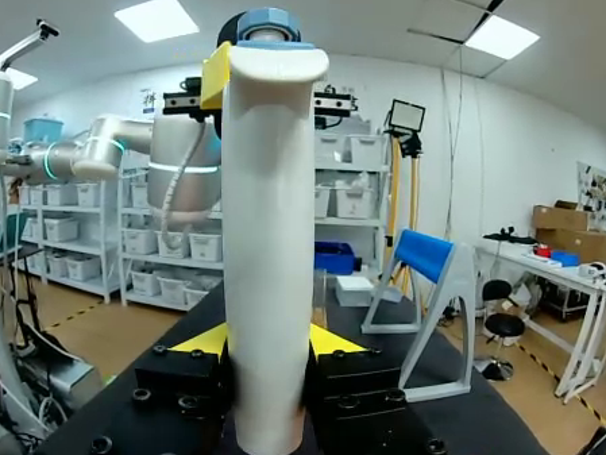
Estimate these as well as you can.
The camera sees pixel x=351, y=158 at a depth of 223.2 centimeters.
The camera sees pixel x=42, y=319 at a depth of 160.7 centimeters.
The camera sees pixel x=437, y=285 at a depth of 38.9 centimeters.
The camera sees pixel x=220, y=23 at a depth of 197.3 centimeters.
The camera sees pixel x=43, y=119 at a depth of 214.0 centimeters.
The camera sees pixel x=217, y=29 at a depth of 205.1 centimeters.
